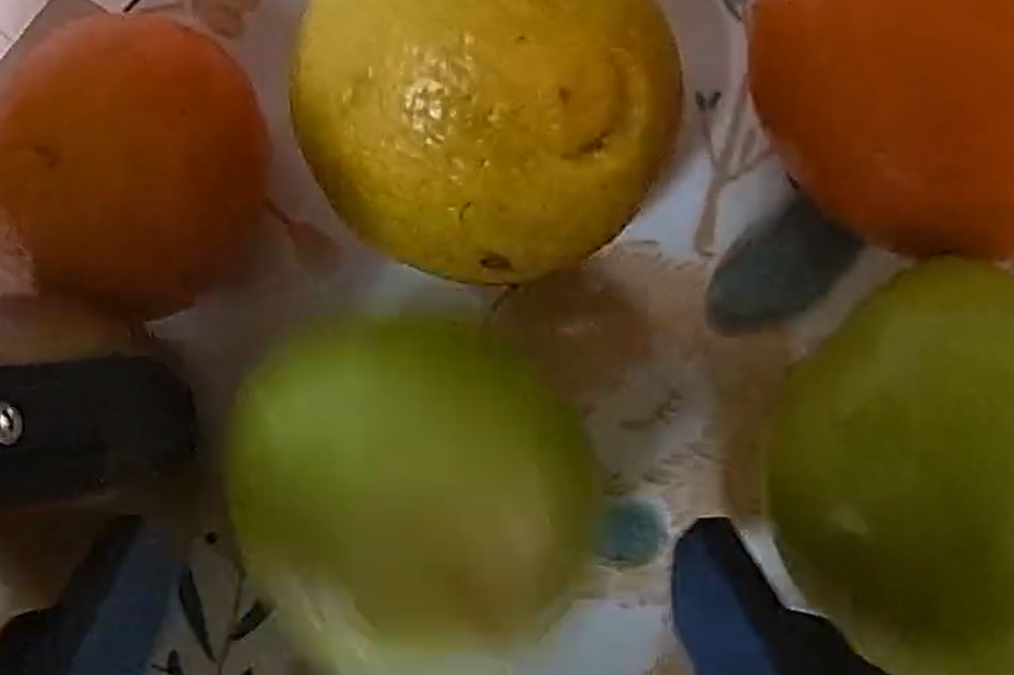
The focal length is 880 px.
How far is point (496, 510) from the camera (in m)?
0.111
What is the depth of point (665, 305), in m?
0.153
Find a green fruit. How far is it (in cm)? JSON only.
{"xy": [410, 475], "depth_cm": 11.2}
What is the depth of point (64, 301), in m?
0.151
